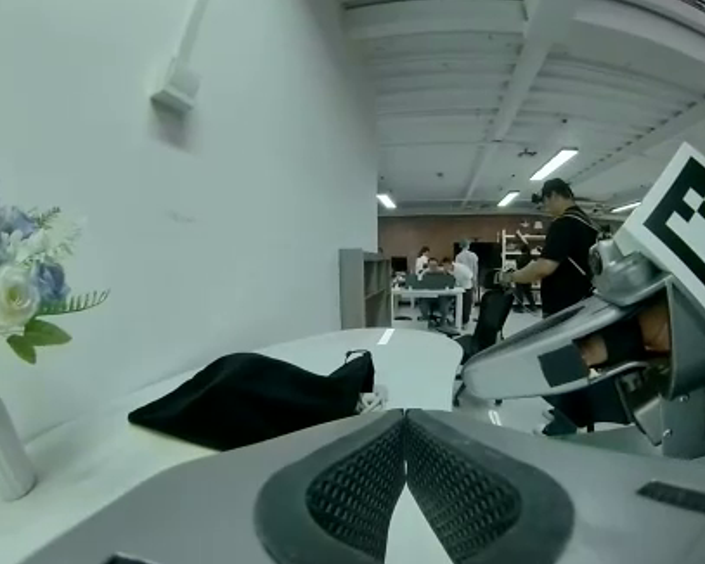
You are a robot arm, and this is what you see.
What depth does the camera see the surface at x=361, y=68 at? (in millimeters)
It's 1746 millimeters away.

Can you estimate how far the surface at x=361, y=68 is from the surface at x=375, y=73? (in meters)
Straight line: 0.540 meters.

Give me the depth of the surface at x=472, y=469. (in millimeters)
Somewhere near 63 millimeters.

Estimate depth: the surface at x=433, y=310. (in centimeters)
I'd estimate 408.6 centimeters.

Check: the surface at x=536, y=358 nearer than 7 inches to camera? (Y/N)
Y

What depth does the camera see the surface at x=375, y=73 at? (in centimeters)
Depth: 214.8 centimeters.

